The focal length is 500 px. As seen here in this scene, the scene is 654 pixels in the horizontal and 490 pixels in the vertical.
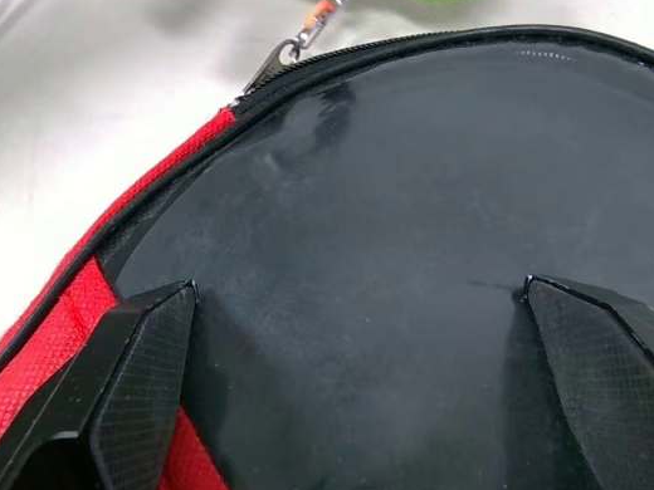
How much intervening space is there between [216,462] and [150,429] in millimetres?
20

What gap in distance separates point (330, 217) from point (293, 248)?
1.1 centimetres

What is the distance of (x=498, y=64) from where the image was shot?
0.13 meters

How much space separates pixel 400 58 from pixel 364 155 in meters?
0.03

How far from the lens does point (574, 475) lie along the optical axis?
8.9cm

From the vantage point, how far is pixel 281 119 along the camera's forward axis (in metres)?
0.12

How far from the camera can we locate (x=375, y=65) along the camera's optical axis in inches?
5.17

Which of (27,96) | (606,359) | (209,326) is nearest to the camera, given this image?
(606,359)

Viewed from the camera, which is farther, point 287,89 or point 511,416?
point 287,89

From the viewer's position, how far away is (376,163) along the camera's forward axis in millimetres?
119

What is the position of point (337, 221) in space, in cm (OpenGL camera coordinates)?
(0.2, 0.5, -11.3)

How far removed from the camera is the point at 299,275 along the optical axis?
0.351 ft

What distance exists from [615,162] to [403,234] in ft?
0.18

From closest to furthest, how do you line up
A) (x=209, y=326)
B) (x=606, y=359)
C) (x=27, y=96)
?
(x=606, y=359) < (x=209, y=326) < (x=27, y=96)

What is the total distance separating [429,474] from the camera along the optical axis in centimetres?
8.8

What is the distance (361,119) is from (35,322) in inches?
3.42

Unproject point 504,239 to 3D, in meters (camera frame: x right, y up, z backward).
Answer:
(0.039, 0.001, -0.111)

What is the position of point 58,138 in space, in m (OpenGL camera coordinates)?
(-0.082, 0.033, -0.149)

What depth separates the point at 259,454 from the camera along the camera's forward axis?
8.9 centimetres

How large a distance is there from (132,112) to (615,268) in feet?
0.46

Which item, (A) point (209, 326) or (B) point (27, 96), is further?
(B) point (27, 96)

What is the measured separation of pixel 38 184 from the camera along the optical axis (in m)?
0.14

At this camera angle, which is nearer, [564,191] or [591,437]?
[591,437]
